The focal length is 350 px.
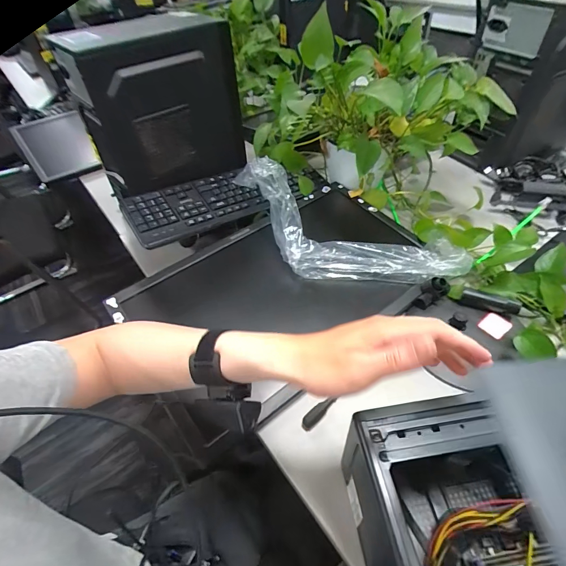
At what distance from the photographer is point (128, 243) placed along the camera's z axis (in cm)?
77.0

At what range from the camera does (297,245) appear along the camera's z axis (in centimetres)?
61.8

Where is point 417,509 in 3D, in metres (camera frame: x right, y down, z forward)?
(0.160, 0.269, 0.414)

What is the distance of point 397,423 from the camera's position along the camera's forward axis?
32.5 centimetres

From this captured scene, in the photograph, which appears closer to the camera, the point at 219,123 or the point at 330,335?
the point at 330,335

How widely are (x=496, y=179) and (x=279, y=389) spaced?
776 millimetres

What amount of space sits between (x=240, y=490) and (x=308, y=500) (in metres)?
0.216

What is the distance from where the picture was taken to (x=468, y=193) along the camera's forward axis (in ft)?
2.957

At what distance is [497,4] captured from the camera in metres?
0.730

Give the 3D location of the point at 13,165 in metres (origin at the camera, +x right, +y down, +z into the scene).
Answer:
(-1.354, -0.590, 1.753)

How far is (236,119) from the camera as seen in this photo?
0.789 meters

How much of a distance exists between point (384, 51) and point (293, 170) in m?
0.302

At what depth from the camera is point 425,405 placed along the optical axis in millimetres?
334

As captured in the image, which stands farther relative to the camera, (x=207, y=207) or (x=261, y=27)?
(x=261, y=27)

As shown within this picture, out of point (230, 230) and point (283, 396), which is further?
point (230, 230)

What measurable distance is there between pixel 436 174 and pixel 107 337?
0.861m

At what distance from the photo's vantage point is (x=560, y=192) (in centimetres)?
74.5

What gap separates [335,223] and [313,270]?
23.8 centimetres

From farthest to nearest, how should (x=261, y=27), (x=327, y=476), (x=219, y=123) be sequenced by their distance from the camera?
1. (x=261, y=27)
2. (x=219, y=123)
3. (x=327, y=476)

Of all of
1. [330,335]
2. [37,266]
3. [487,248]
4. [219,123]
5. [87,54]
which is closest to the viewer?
[330,335]

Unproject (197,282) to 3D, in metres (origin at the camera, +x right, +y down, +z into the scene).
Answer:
(-0.158, -0.001, 0.645)

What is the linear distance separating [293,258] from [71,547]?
458 mm

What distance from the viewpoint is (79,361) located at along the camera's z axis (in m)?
0.369
